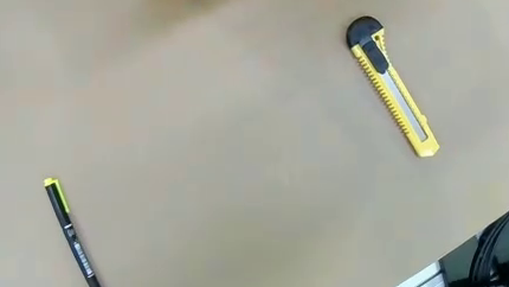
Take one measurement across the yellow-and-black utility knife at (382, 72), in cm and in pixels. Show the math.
Real span ~ 14.4 cm
Opposite edges: (356, 18), (423, 157)
Span in the image = sqrt((423 - 356)**2 + (157 - 18)**2) = 154 px
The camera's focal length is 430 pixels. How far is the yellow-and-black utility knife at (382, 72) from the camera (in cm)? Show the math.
Distance = focal length * real span / span in the image = 430 * 14.4 / 154 = 40.2 cm
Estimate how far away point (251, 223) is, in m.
0.390
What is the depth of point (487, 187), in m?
0.419
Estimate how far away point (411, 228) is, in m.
0.413
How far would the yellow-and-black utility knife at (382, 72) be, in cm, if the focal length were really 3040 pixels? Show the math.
Distance = focal length * real span / span in the image = 3040 * 14.4 / 154 = 284.3 cm
